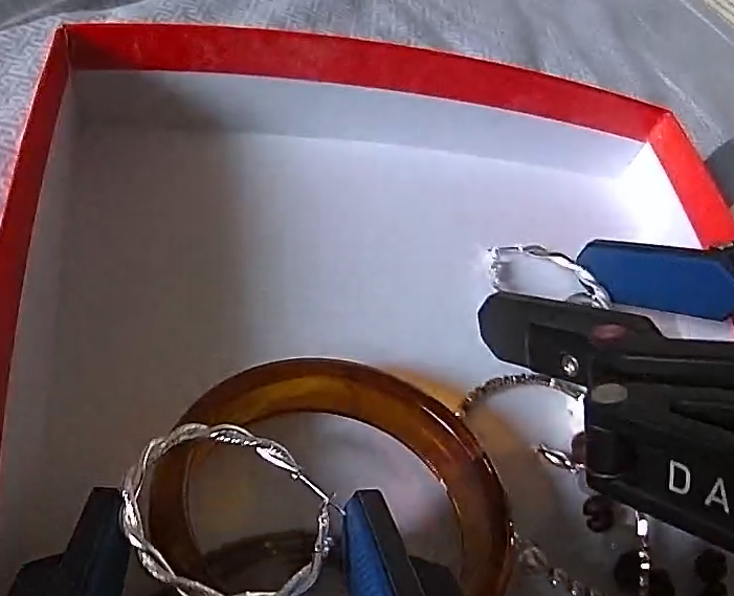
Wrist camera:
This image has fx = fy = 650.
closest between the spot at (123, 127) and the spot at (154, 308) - the spot at (154, 308)
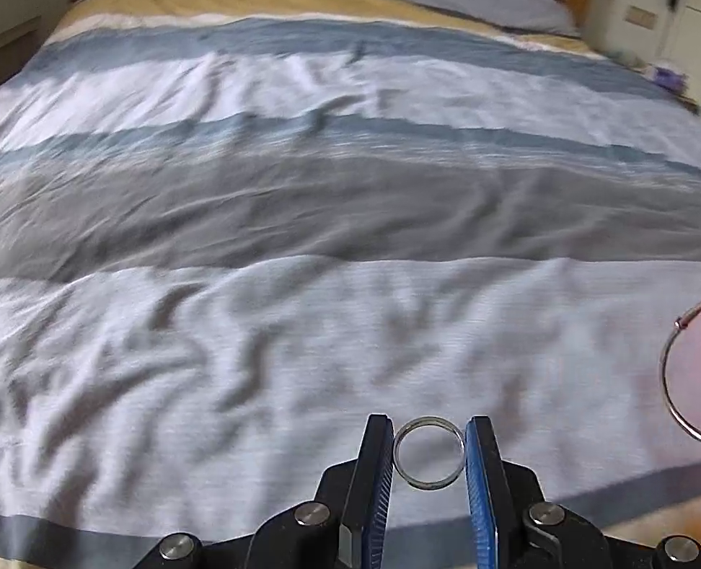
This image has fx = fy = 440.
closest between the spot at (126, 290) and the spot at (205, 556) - the spot at (205, 556)
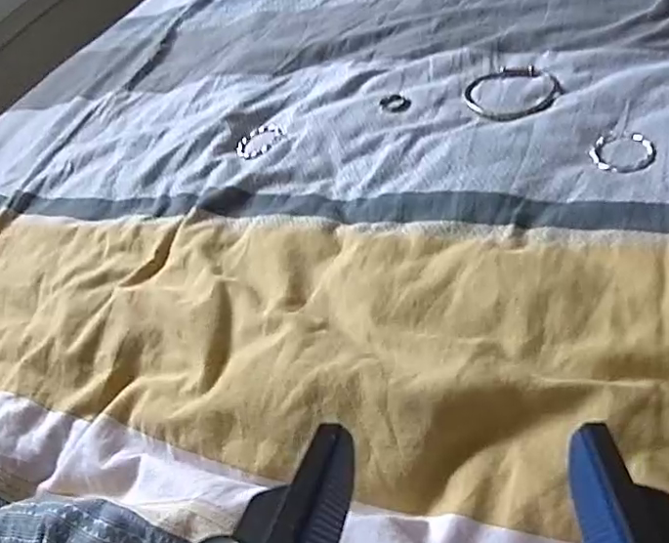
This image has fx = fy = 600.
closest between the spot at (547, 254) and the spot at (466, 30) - the spot at (547, 254)
